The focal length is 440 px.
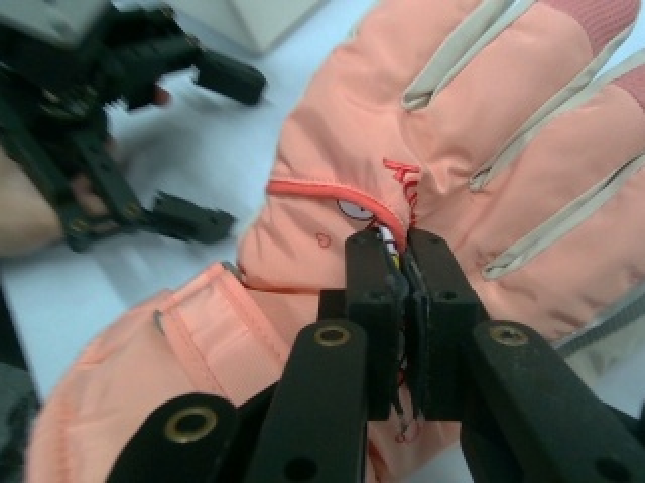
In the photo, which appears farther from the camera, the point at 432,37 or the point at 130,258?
the point at 130,258

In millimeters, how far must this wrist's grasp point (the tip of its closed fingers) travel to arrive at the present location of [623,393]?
109

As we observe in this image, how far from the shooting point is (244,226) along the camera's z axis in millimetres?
239

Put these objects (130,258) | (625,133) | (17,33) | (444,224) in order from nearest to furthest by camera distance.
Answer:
1. (625,133)
2. (444,224)
3. (17,33)
4. (130,258)

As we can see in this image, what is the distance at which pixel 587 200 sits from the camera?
0.304ft

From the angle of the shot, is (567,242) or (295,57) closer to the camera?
(567,242)

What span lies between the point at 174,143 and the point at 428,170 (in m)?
0.224

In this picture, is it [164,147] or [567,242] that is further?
[164,147]

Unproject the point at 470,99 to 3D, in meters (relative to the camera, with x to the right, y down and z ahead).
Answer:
(0.034, -0.032, 0.097)

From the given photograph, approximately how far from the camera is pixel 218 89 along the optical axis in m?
0.270

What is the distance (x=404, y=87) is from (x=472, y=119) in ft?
0.062

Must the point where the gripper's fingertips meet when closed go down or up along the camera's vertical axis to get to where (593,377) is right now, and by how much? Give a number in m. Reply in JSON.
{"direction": "down", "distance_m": 0.043}

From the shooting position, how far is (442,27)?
0.101 m

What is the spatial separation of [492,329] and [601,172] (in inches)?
1.93

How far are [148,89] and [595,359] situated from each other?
25.2 centimetres

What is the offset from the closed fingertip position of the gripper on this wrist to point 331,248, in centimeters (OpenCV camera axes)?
(-1.4, -0.5, 0.5)

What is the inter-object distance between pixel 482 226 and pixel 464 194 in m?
0.011

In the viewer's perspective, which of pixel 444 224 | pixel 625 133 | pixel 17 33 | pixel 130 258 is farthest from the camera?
pixel 130 258

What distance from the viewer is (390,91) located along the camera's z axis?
10.5 centimetres

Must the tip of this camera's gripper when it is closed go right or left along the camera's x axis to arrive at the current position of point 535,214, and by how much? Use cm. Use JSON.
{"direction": "right", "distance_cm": 3.1}

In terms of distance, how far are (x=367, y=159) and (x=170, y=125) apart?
9.06 inches

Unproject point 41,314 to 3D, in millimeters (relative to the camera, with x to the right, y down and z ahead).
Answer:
(-158, 42, 258)

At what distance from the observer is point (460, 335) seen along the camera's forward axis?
75 millimetres

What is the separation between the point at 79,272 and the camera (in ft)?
0.863

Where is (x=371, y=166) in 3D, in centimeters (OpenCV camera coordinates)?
(1.2, -1.8, 10.4)

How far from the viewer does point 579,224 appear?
0.300ft

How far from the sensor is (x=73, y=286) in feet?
0.852
